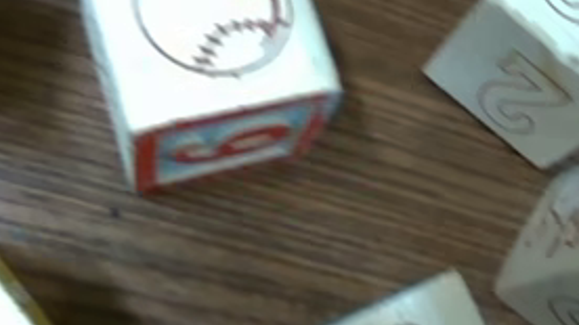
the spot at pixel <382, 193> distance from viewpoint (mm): 125
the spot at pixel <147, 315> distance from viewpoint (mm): 112
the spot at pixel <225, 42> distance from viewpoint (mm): 95
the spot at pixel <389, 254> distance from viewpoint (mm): 122
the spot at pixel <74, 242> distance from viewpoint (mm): 115
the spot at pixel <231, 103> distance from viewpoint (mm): 92
